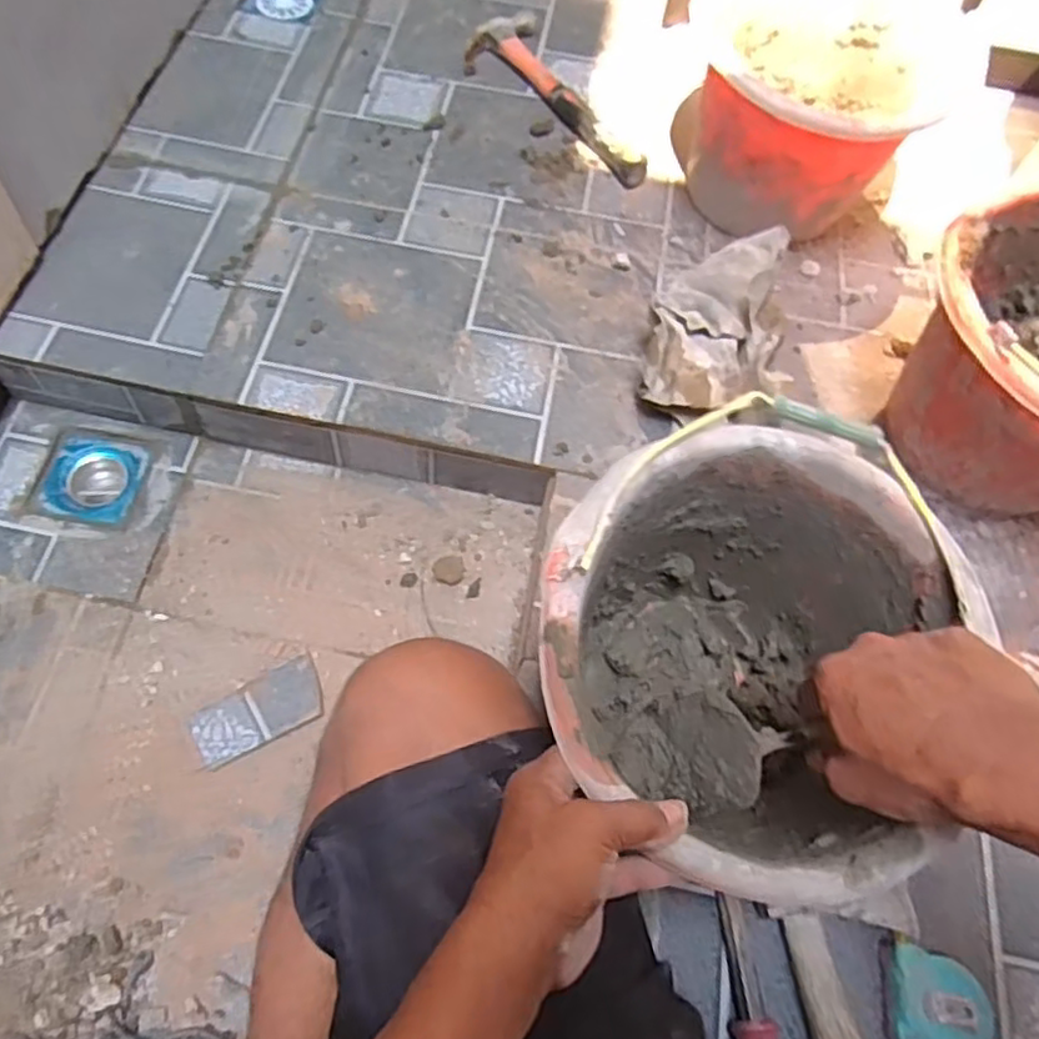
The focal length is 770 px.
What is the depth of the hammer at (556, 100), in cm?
97.9
